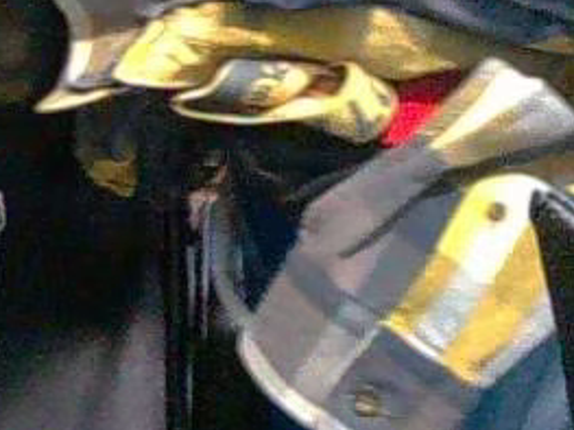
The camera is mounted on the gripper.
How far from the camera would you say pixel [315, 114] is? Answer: 338 millimeters
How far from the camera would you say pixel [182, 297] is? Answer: 691 millimeters
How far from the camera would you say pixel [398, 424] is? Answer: 342 millimeters
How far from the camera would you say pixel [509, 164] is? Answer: 351 millimeters
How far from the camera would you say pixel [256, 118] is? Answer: 344 millimeters
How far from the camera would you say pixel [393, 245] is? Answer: 339 millimeters
